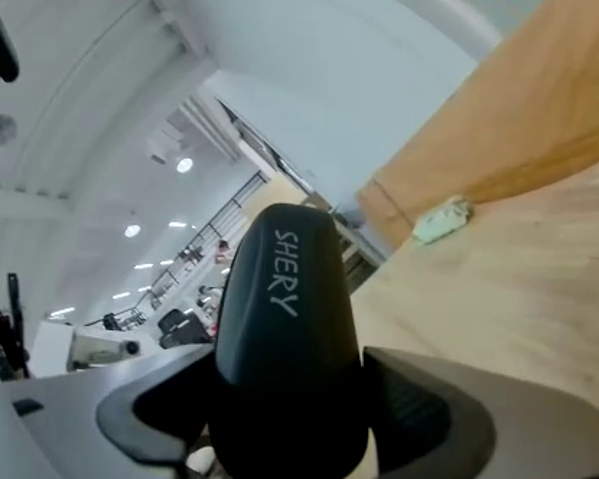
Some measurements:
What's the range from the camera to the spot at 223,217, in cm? It's about 462.8 cm away.
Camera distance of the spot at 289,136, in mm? Somewhere near 1808 mm.
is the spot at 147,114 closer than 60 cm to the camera No.
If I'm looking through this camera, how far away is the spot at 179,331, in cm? About 183.4 cm from the camera.
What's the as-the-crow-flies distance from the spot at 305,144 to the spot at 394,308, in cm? It's about 151.9 cm.
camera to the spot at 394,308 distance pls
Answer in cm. 47.9 cm, roughly.
